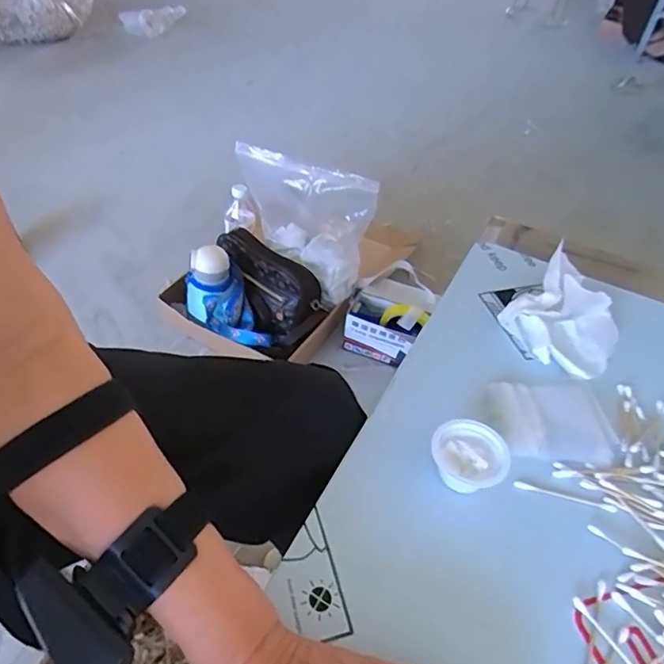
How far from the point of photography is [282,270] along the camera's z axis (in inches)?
39.32

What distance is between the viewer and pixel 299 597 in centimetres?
32.8

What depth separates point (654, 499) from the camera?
1.267ft

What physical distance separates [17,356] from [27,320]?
0.061ft

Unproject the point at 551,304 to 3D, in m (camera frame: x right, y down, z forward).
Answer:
(0.207, -0.026, 0.497)

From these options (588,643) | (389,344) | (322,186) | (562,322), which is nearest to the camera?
(588,643)

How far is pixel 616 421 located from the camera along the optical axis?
43.2 cm

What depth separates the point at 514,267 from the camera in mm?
582

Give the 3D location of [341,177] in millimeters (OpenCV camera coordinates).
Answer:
(15, -268, 901)

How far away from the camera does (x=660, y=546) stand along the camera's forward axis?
36.3 centimetres

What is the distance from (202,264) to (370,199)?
32.7cm

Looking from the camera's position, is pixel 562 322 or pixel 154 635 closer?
pixel 562 322

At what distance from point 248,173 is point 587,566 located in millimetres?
866

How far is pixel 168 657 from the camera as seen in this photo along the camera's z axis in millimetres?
631

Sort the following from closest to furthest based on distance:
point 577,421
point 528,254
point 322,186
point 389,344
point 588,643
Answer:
point 588,643 < point 577,421 < point 528,254 < point 322,186 < point 389,344

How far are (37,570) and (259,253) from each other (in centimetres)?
82.5

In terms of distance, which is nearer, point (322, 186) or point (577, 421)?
point (577, 421)

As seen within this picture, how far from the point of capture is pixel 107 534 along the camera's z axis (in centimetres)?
26.3

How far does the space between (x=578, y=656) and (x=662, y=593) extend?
2.97 inches

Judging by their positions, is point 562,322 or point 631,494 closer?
point 631,494

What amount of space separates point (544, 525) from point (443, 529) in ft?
0.238

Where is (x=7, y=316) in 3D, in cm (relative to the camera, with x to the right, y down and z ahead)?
(-15.3, -0.7, 24.0)

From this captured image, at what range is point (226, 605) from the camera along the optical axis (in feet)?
0.869
